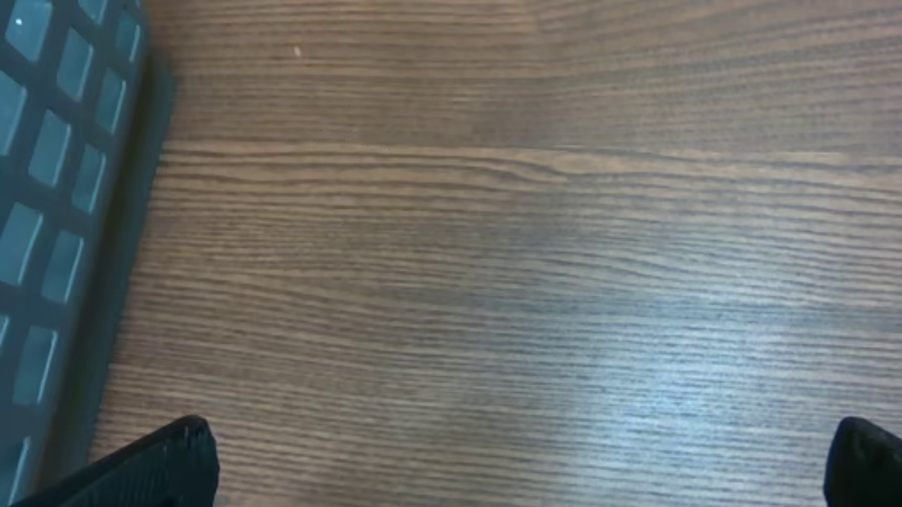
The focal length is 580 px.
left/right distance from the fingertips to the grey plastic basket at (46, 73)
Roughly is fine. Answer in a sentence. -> To be in line with the grey plastic basket at (46, 73), the fingertips should slide 16 cm to the left.
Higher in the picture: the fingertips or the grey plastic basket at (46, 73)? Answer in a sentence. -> In the picture, the grey plastic basket at (46, 73) appears higher than the fingertips.
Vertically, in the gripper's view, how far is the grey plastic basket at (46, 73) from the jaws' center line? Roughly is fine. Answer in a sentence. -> To bring the jaws onto the grey plastic basket at (46, 73) vertically in the wrist view, the gripper should travel 4 cm up.
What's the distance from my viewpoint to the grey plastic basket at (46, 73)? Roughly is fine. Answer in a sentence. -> From where the picture was taken, the grey plastic basket at (46, 73) is about 20 cm away.
